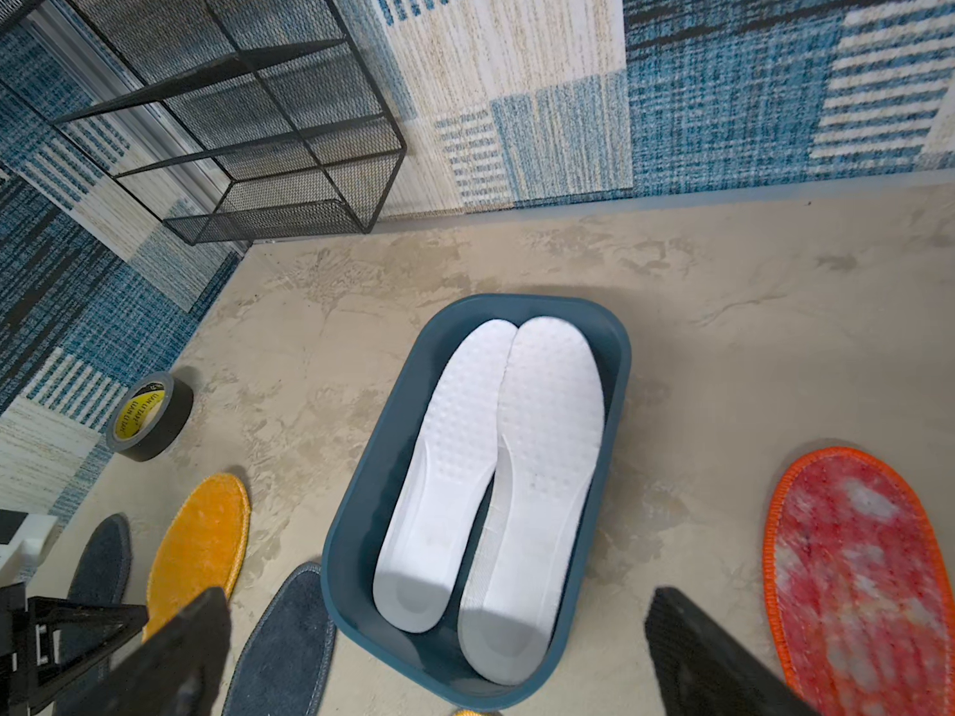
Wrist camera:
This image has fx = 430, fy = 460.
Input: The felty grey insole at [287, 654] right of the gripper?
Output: No.
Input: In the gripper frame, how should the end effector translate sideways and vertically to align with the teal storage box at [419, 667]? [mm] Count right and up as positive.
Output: -13, -159
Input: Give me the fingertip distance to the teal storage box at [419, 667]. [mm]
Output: 182
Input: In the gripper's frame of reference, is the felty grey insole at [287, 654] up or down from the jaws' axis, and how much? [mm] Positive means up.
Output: -239
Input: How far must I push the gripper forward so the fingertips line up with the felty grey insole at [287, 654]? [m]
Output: 0.143
